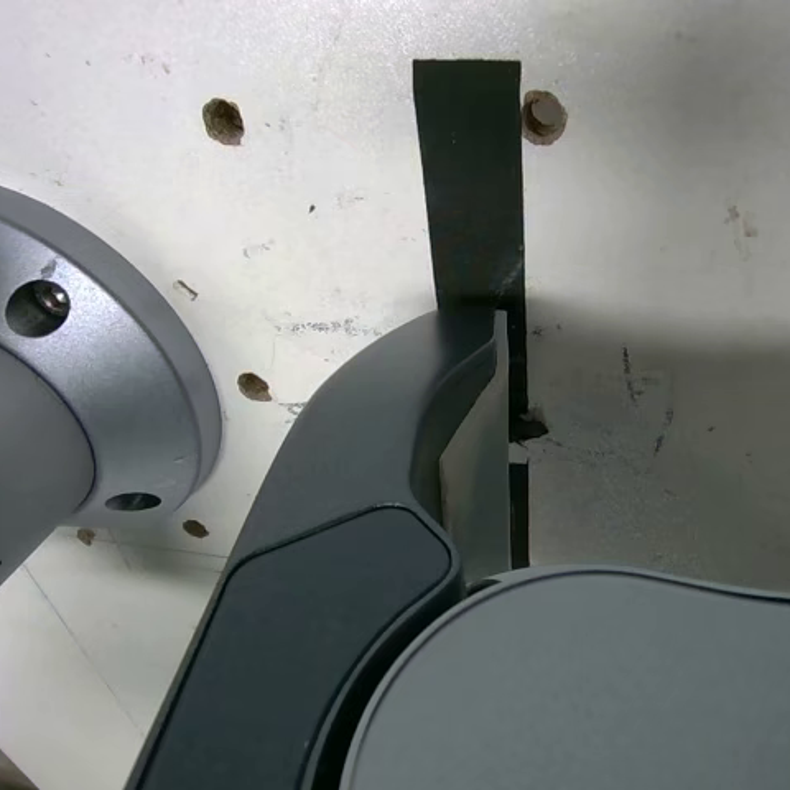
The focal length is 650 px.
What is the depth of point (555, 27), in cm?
10.3
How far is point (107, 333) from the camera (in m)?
0.148
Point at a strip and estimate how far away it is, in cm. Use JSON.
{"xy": [466, 181], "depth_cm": 12.1}
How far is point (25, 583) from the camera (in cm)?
24.6
